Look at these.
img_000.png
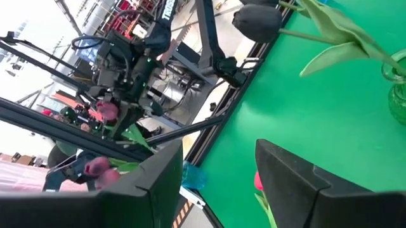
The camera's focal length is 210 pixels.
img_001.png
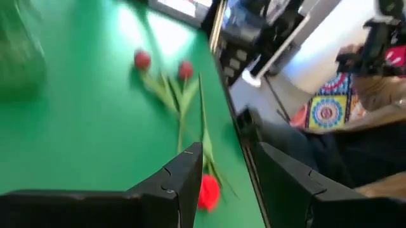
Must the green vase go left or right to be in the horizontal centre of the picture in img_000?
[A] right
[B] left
B
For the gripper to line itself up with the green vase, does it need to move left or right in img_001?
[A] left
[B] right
A
